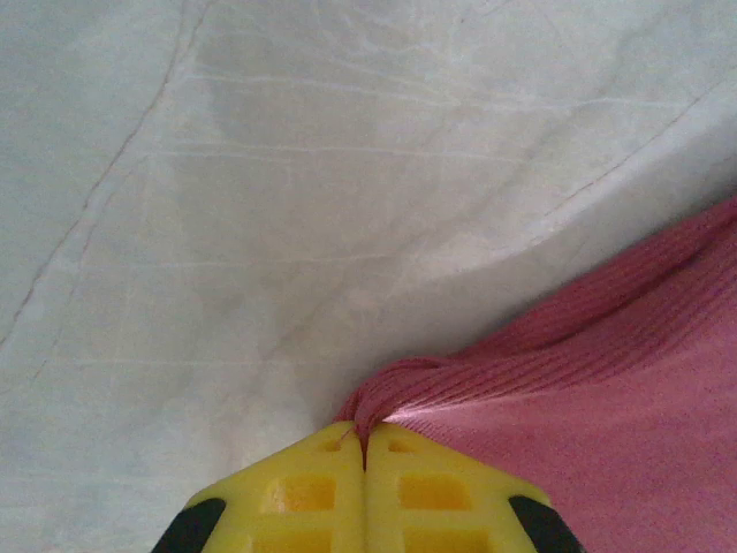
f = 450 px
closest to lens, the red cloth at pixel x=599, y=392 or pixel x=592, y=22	pixel x=592, y=22
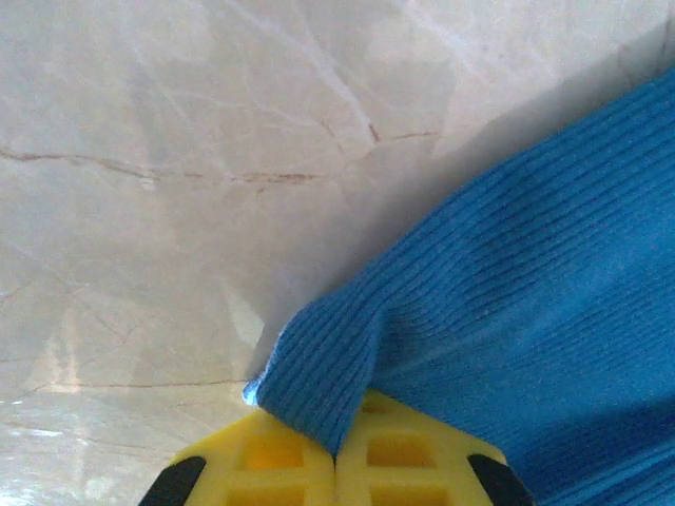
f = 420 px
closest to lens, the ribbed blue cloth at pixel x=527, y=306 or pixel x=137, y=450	ribbed blue cloth at pixel x=527, y=306
